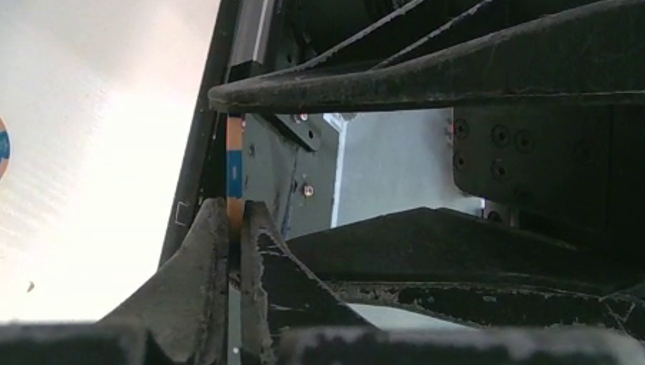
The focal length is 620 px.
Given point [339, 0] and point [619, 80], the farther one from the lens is point [339, 0].
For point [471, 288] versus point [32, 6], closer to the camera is point [471, 288].
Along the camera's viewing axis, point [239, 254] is 10.9 centimeters out.
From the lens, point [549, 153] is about 16.5 centimeters away.
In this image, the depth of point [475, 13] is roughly 15.8 centimeters.
